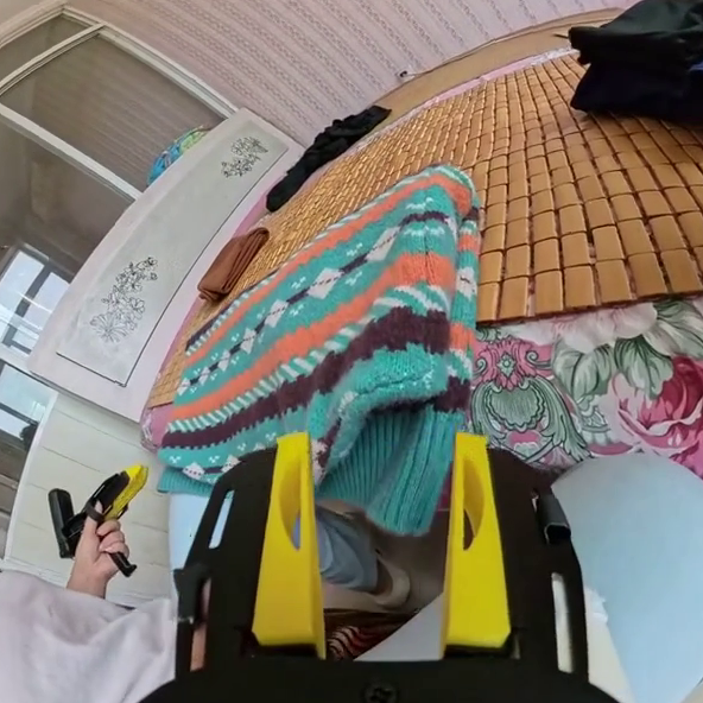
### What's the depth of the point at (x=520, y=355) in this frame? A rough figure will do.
8 in or so.

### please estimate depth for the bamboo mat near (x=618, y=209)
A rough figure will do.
Somewhere near 8 in.

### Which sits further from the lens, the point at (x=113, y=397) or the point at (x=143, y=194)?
The point at (x=143, y=194) lies farther out.

